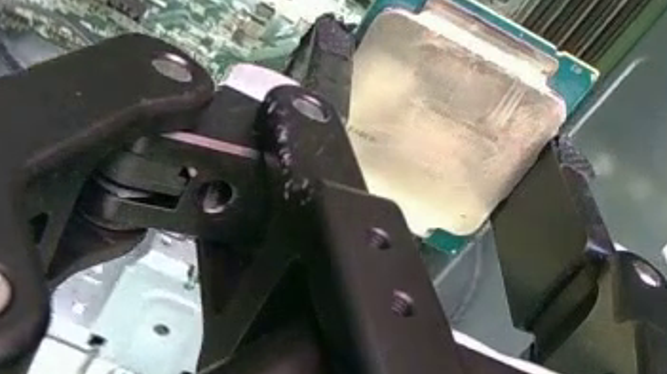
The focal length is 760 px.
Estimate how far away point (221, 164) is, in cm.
10.2
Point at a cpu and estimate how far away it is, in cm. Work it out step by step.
Pixel: (453, 101)
Opposite edges: (352, 62), (529, 166)
Size in the image = √((529 - 352)² + (166 - 62)²) = 205 px
Physical size ≈ 4.1 cm
Depth = focal length × physical size / size in the image = 760 × 4.1 / 205 = 15.2 cm
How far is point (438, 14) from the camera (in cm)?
13.6
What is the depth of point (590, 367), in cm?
10.4
